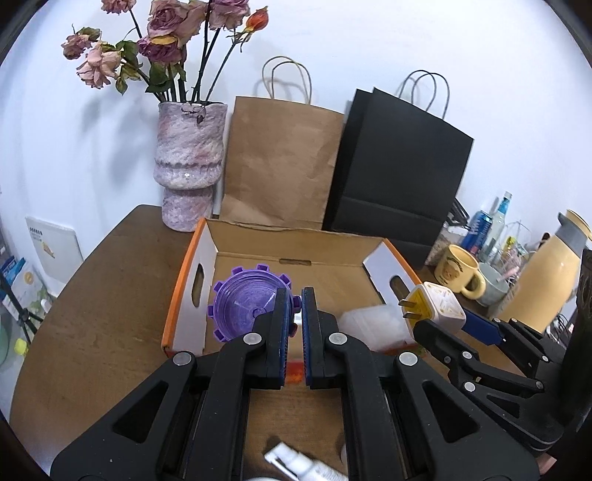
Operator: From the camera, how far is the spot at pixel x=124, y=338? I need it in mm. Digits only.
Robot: 193
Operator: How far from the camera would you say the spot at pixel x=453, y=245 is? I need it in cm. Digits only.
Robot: 45.1
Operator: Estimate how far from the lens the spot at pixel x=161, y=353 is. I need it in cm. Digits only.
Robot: 19.7
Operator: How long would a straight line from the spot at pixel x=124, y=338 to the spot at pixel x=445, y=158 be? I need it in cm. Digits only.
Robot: 57.8
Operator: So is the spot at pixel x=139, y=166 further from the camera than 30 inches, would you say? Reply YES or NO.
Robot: NO
